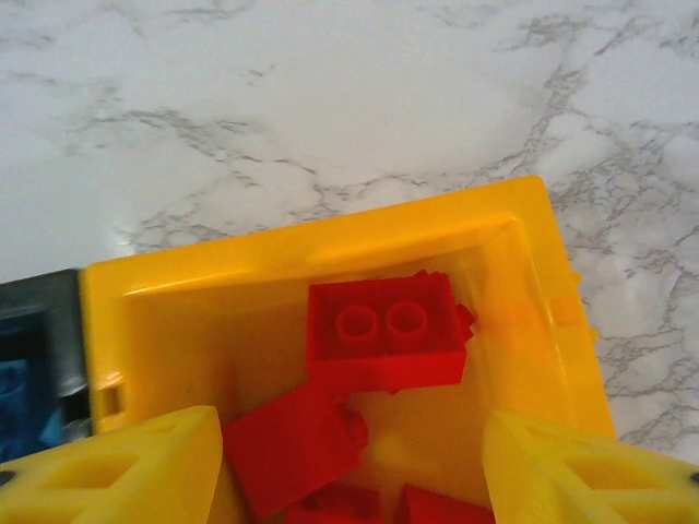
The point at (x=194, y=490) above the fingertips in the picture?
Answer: no
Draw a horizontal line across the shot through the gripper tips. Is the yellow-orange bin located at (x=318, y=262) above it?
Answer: yes
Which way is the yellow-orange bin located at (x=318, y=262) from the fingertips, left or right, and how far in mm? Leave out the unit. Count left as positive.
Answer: 9
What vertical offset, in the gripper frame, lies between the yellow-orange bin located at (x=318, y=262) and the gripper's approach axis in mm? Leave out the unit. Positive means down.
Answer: -26
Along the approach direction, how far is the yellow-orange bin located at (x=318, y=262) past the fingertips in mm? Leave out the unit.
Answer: 31
